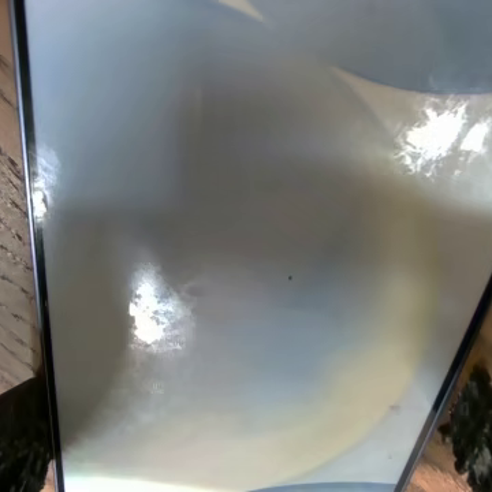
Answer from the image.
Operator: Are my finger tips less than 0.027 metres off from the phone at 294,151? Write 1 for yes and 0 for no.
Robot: 0
